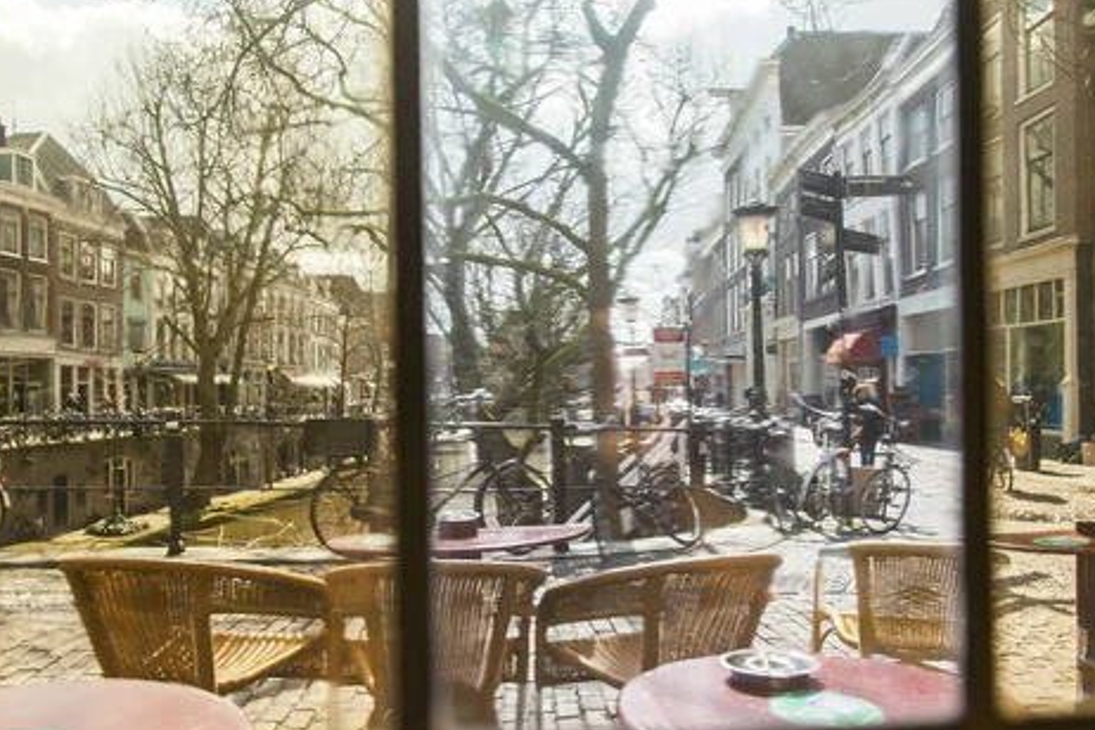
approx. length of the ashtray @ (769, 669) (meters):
0.181
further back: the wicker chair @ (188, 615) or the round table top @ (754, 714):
wicker chair
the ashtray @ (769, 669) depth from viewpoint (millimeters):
2023
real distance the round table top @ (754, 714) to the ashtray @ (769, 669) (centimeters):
16.4
